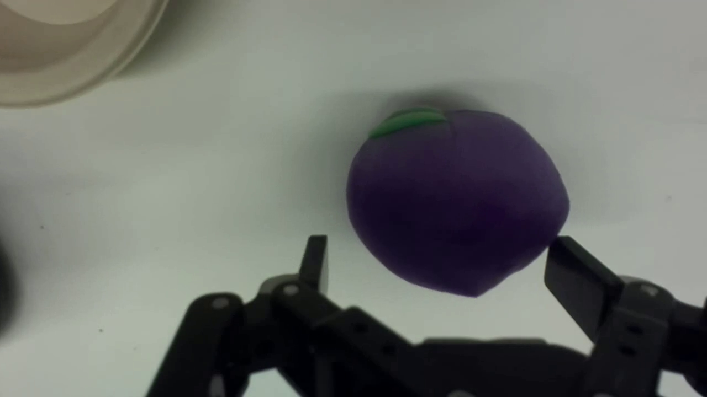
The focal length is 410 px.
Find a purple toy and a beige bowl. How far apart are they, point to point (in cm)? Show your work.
Purple toy: at (457, 200), depth ≈ 13.8 cm
Beige bowl: at (42, 59), depth ≈ 16.2 cm
Gap in the image plane ≈ 16.9 cm
Depth gap = 16.2 - 13.8 = 2.4 cm
Total distance = √(gap in the image plane² + depth gap²) = √(16.9² + 2.4²) = 17.1 cm
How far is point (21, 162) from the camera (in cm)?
20.6
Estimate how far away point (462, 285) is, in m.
0.146
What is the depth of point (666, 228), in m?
0.195
